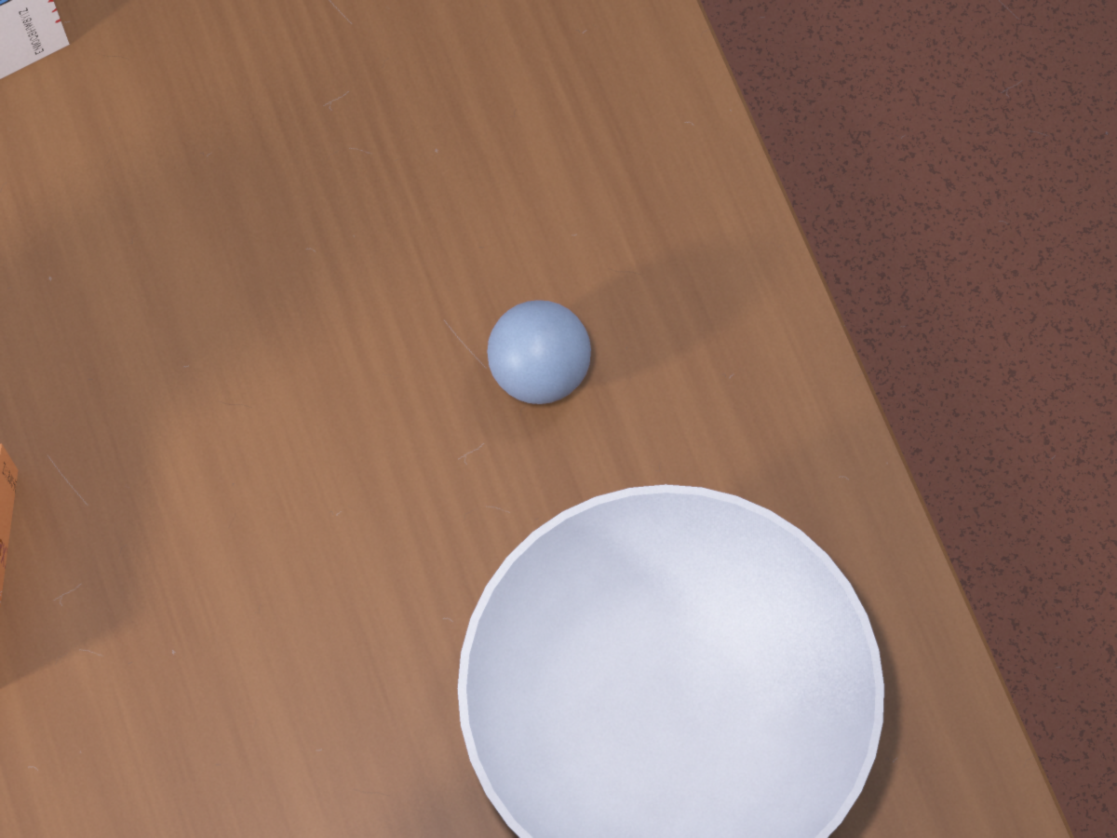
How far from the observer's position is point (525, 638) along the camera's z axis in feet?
2.93

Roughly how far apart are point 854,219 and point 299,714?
3.567 feet

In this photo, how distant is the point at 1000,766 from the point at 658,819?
12.9 centimetres

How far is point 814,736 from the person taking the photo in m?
0.89

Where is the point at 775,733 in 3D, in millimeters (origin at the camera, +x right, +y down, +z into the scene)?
(80, 116, 895)

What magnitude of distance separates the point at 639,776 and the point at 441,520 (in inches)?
4.90

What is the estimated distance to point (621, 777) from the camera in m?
0.89

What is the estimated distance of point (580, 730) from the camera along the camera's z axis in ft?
2.94

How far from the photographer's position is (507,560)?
0.88 meters

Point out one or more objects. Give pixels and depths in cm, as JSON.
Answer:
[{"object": "ball", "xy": [539, 352], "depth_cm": 91.0}]

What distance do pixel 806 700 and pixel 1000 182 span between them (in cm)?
109.4

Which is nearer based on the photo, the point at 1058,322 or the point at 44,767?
the point at 44,767

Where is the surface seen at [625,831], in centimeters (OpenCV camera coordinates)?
(2.4, 15.0, 87.8)

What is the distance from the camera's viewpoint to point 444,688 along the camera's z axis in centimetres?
90.5

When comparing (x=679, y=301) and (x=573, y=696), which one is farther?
(x=679, y=301)

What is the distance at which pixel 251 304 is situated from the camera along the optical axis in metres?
0.96

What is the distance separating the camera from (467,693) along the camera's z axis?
86.2cm

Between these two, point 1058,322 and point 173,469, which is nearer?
point 173,469
